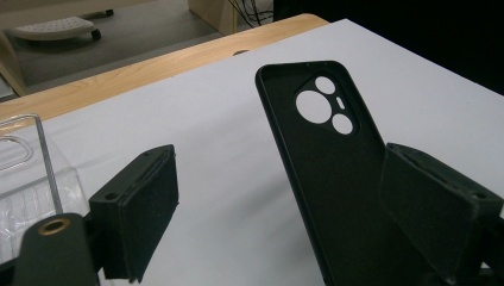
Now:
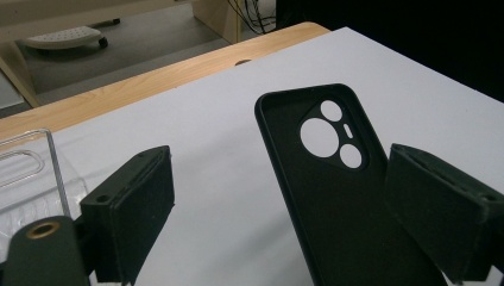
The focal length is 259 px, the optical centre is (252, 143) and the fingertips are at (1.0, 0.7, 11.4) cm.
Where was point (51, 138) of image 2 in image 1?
[40, 123]
